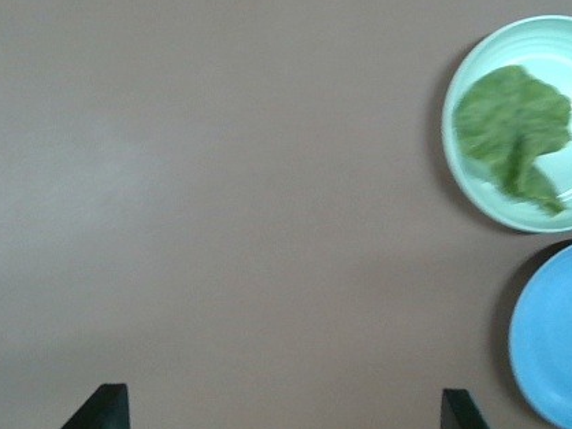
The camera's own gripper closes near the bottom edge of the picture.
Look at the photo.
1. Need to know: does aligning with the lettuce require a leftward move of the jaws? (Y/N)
N
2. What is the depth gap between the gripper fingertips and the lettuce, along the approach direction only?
13.6 inches
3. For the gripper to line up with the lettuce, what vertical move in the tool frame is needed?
4.6 inches up
